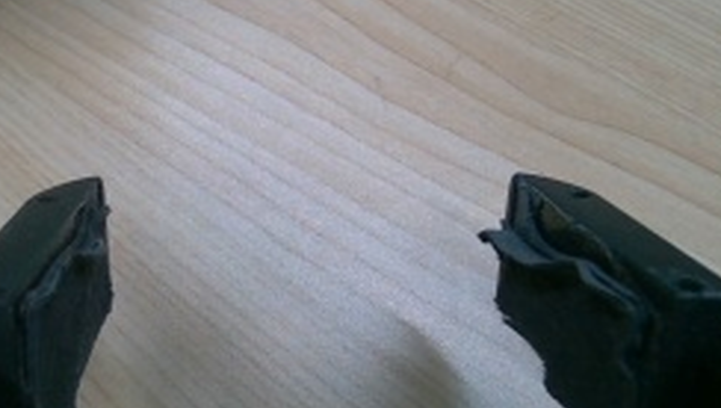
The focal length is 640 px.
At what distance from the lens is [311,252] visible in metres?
0.127

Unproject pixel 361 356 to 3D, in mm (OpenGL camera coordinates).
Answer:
(0, -27, -119)

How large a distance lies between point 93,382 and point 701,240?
12.4 centimetres

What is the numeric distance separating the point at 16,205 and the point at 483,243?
0.094 m

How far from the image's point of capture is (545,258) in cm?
8.7

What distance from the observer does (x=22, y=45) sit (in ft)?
0.451

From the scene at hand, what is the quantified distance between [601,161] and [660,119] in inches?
0.83

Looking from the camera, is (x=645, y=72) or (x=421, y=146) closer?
(x=421, y=146)

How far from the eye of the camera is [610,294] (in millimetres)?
75

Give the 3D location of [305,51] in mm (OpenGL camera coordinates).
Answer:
(-13, 36, -152)

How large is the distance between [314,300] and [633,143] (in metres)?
0.084

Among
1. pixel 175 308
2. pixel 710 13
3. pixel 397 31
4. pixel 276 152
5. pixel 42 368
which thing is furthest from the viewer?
pixel 710 13

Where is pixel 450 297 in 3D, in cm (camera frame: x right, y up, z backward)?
(1.6, -1.8, -12.9)

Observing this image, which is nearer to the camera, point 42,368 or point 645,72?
point 42,368

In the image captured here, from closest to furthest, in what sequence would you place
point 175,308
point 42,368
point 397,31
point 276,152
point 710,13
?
point 42,368, point 175,308, point 276,152, point 397,31, point 710,13

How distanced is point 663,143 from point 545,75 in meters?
0.030

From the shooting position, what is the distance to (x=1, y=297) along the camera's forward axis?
57mm

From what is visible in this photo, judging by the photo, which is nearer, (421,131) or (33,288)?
(33,288)

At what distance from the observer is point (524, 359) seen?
4.95 inches

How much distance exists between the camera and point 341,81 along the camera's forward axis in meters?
0.149

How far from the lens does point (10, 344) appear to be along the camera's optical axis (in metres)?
0.057

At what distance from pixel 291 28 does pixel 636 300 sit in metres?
0.107

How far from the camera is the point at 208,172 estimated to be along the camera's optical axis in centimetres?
13.1
